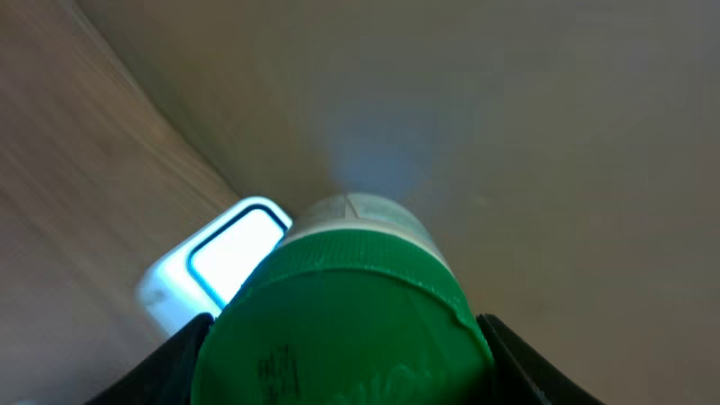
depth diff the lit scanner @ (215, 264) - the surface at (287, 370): 23.3 centimeters
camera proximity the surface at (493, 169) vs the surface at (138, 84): the surface at (493, 169)
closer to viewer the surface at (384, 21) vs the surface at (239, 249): the surface at (384, 21)
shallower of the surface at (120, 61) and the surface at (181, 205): the surface at (181, 205)
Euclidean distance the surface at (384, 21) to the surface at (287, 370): 25.4 centimeters
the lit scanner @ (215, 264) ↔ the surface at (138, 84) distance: 29.2 centimeters
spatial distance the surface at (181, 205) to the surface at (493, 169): 31.7 centimeters
